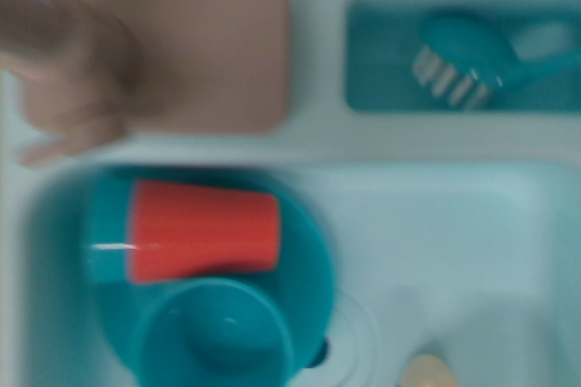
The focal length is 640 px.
Which direction should a lid resting on the drain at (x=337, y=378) be shifted in the image to cover the red cup instead, left or right?
A) right
B) left

B

In the camera's image, would moving the red cup straight to the left head it toward the drain?
A) yes
B) no

B

Going from the top of the image toward the bottom, which do you get to later: the red cup or the drain?
A) the drain
B) the red cup

A

Would rotating the camera to the right push the sink basin at (x=478, y=265) further from the centre of view?
A) no
B) yes

A

Sweeping your gaze down the frame from its upper edge, which would you notice first, the red cup or the drain?
A) the red cup
B) the drain

A

